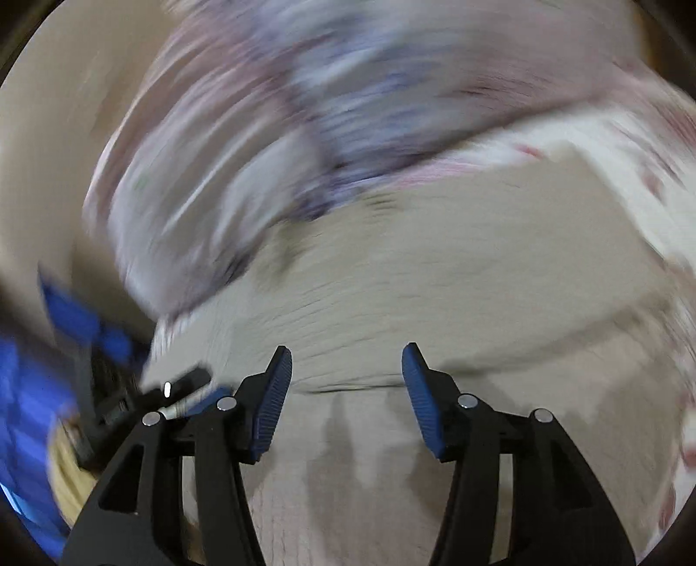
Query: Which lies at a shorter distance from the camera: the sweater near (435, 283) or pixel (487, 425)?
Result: pixel (487, 425)
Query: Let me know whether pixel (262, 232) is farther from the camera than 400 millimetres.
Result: nope
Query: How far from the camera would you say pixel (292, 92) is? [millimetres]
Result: 255 millimetres
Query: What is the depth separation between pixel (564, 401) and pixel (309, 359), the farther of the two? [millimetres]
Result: 125 millimetres
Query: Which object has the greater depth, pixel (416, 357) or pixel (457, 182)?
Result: pixel (457, 182)
